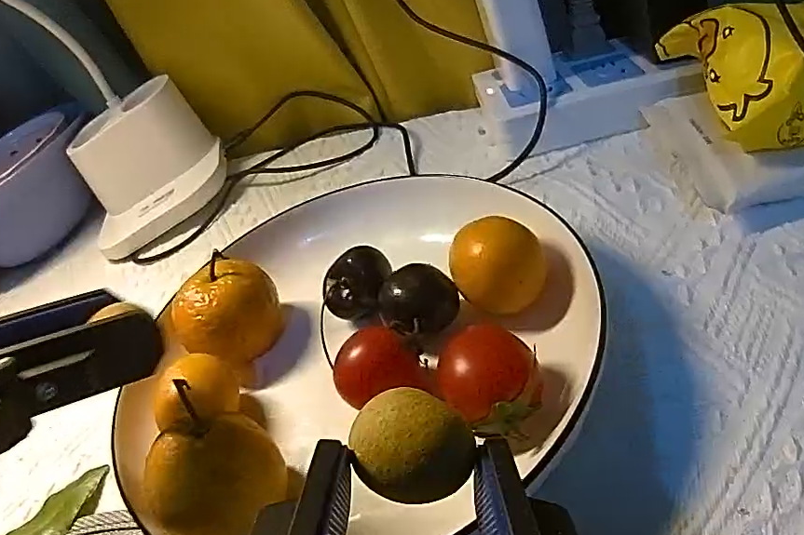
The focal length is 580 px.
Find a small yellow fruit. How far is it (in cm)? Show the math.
Location: (498, 261)
Opposite edges: (449, 265), (546, 265)
Apparent span = 546 − 449 = 97 px
Physical span ≈ 3.2 cm
Depth = focal length × physical span / apparent span = 580 × 3.2 / 97 = 19.1 cm
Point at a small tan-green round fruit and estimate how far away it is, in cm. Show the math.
Location: (410, 442)
Opposite edges: (361, 408), (460, 487)
Apparent span = √((460 − 361)² + (487 − 408)²) = 127 px
Physical span ≈ 2.6 cm
Depth = focal length × physical span / apparent span = 580 × 2.6 / 127 = 11.9 cm
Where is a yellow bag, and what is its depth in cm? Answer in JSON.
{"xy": [772, 101], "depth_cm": 18.1}
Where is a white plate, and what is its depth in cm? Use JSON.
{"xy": [410, 219], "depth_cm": 24.0}
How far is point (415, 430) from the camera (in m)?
0.11
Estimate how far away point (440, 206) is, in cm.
23.3
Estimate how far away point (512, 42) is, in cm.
26.6
